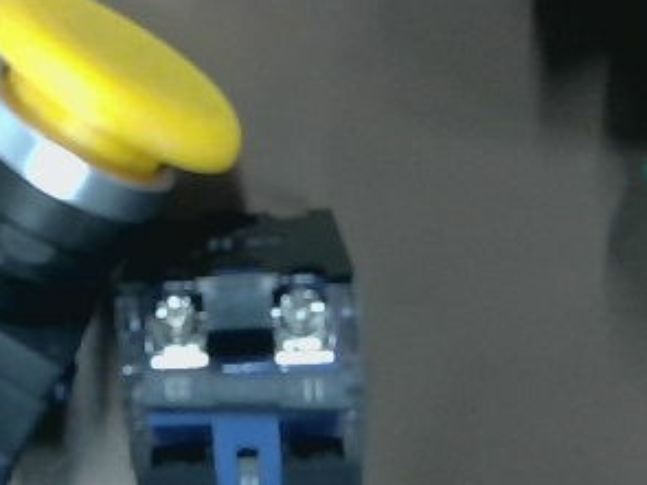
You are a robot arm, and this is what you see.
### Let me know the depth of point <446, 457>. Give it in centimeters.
17.2 centimeters.

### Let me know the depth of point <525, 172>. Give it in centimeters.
15.9 centimeters.

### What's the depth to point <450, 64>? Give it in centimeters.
15.4 centimeters.

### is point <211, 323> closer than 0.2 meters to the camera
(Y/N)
Y.

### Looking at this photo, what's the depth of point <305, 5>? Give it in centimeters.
15.0 centimeters.

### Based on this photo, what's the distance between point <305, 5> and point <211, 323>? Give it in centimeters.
5.2 centimeters.

